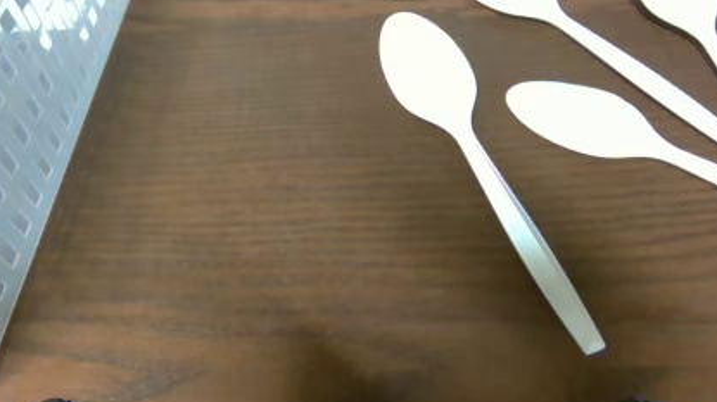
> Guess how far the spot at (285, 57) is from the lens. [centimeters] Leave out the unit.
27.6
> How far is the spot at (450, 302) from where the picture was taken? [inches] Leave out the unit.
7.9
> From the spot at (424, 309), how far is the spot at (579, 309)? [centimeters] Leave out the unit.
5.4
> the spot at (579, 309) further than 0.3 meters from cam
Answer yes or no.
No
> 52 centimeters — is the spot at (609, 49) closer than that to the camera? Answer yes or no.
Yes
